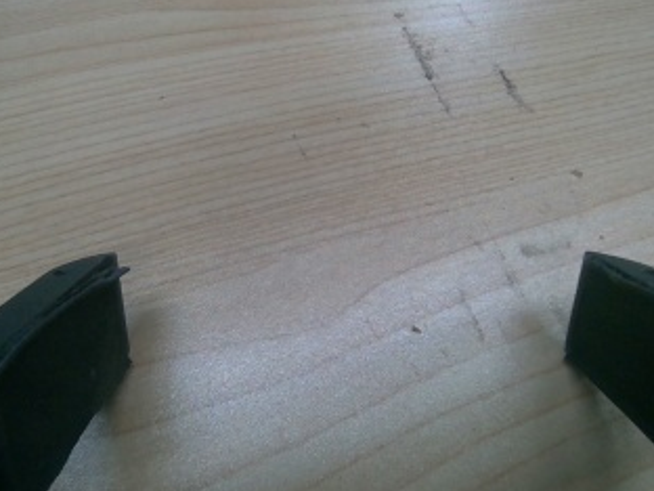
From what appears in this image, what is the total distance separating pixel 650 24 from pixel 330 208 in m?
0.143

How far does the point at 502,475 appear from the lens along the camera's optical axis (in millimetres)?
102

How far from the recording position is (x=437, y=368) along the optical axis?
0.111 meters

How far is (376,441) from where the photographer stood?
0.103 metres

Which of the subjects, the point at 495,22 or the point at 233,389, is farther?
the point at 495,22

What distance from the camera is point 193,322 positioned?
0.111m

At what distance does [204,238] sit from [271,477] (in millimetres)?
61

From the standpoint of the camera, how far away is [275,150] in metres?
0.134

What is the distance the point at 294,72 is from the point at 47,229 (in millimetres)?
89

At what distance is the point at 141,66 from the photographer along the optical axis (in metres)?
0.145

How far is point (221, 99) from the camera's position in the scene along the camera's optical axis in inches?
5.57

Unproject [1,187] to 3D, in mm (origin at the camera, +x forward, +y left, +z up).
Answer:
(123, 93, 16)

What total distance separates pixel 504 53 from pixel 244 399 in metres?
0.140

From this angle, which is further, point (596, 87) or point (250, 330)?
point (596, 87)

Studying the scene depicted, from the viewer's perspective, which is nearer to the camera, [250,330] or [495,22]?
[250,330]

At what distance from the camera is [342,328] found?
0.113 m

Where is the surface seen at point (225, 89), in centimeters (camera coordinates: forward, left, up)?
(14.3, 3.3, 5.0)

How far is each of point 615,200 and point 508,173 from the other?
31mm

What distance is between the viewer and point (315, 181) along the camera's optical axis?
0.130 metres

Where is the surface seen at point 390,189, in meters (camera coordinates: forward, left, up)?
(0.130, -0.018, 0.016)

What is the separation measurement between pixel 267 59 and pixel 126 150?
5.5cm
